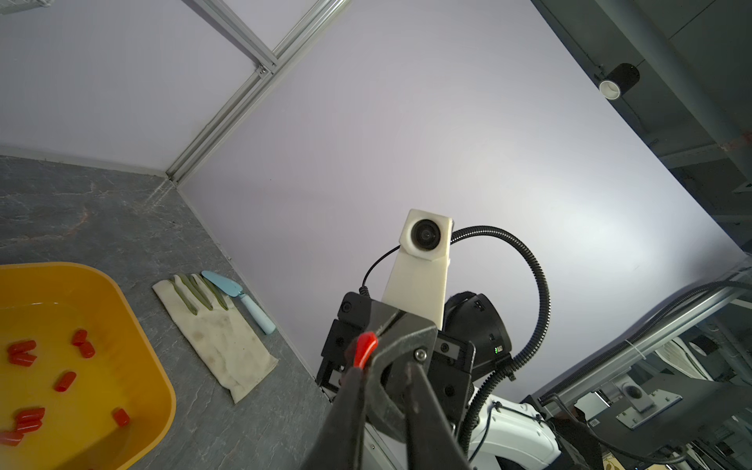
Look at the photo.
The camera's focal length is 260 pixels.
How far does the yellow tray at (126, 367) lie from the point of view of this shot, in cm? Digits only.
34.7

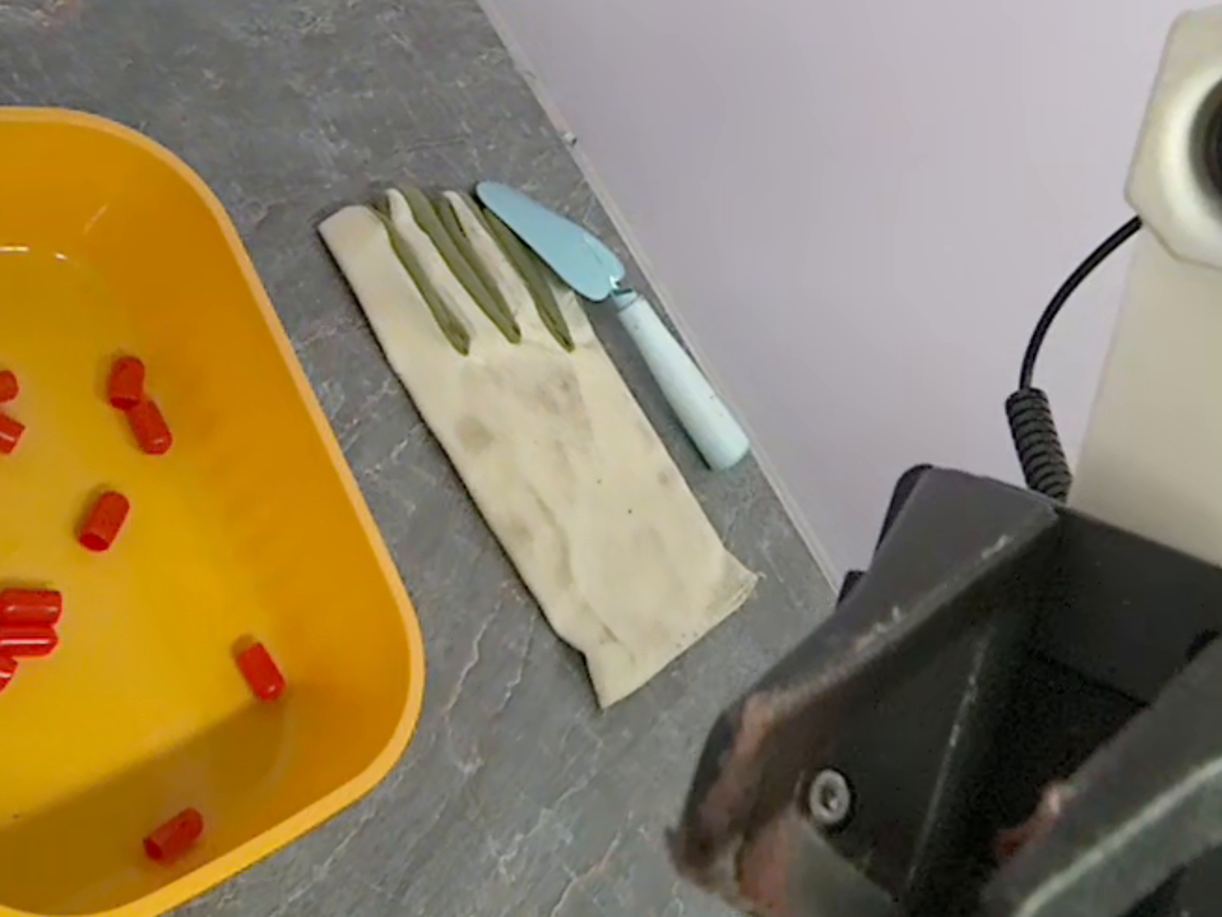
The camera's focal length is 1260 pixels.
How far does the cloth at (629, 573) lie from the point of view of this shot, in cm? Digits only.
61.5

